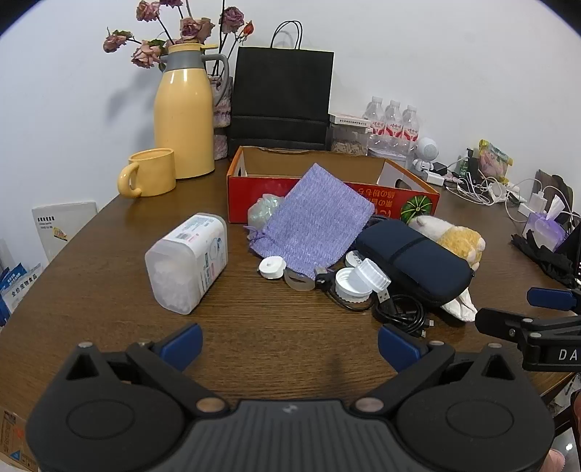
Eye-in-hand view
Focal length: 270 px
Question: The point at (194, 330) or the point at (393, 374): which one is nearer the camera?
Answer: the point at (194, 330)

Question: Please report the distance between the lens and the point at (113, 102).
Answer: approximately 625 mm

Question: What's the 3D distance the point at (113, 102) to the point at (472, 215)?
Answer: approximately 1103 mm

